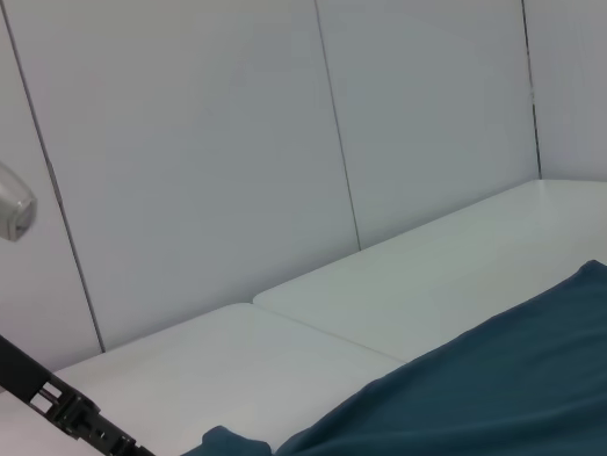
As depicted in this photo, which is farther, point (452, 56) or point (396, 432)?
point (452, 56)

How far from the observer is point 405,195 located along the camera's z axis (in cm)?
106.0

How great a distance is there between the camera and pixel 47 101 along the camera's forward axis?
78.0 centimetres

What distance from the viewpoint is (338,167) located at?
3.246 feet

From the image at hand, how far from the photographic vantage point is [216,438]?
0.572 m

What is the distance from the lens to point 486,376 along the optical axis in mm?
582

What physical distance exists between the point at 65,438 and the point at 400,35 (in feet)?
2.268

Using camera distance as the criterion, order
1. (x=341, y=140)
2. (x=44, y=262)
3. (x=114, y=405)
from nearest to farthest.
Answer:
1. (x=114, y=405)
2. (x=44, y=262)
3. (x=341, y=140)

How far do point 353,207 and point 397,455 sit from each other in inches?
21.74

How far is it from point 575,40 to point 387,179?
360 mm

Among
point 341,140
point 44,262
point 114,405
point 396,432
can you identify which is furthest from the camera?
point 341,140

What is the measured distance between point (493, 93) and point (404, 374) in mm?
655

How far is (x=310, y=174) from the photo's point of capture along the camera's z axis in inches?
38.07

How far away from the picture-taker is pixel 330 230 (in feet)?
3.273

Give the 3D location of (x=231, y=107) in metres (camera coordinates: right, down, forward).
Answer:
(-0.091, -0.153, 0.892)

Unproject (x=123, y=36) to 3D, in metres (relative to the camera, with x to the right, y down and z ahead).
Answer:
(-0.204, -0.218, 0.812)

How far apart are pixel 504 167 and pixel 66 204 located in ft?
2.279

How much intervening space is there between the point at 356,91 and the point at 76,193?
1.335ft

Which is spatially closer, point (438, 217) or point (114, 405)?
point (114, 405)

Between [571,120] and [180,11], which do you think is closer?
[180,11]

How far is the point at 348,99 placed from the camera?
0.983 metres

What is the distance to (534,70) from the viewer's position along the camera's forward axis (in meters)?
1.139

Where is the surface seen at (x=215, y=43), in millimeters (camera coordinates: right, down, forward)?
(-108, -227, 869)
